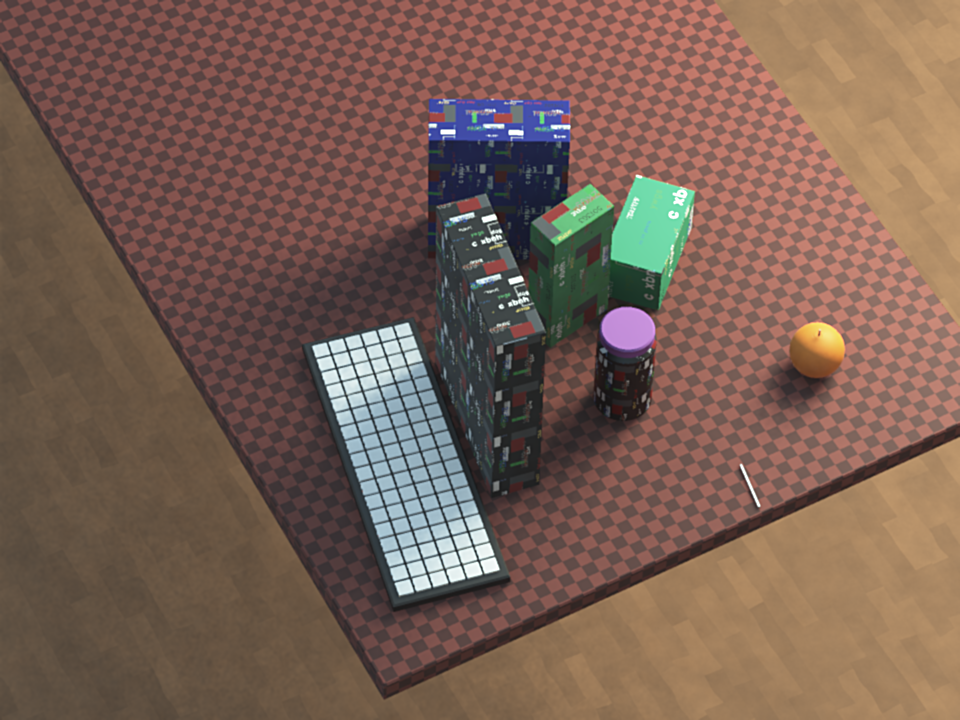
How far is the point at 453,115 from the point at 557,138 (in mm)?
117

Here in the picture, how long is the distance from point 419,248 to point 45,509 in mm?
929

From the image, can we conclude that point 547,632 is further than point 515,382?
Yes

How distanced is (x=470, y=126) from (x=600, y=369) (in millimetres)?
301

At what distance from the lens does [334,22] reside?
4443 mm

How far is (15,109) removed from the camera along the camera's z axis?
5352mm

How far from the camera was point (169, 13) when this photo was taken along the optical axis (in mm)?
4449

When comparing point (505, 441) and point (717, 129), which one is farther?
point (717, 129)

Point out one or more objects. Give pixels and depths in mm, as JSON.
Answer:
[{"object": "jar", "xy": [624, 364], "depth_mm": 4021}]

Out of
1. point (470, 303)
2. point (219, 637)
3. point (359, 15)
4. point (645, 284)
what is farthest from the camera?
point (219, 637)

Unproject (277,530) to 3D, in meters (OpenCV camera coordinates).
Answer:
(-0.267, 0.225, 4.942)

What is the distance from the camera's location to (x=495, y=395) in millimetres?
3896

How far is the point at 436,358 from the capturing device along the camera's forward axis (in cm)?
414.7

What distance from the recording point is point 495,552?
3997mm

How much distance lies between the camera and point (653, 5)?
4.465 meters

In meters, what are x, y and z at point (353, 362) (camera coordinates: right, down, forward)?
(-0.140, 0.003, 4.139)

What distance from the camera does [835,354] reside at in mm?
4115

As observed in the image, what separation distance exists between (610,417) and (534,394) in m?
0.209
